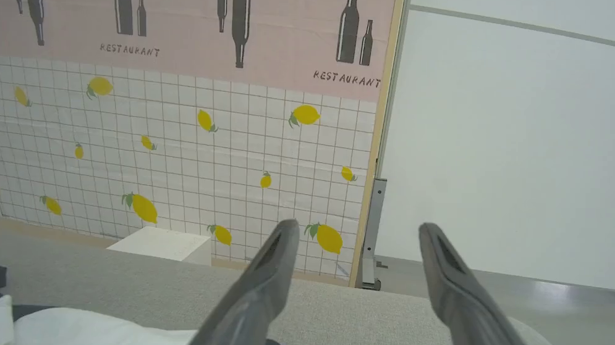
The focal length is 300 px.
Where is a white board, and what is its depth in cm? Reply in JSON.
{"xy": [563, 142], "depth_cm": 100.6}
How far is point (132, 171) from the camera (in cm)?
94.1
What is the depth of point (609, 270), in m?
1.138
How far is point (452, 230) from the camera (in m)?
1.133
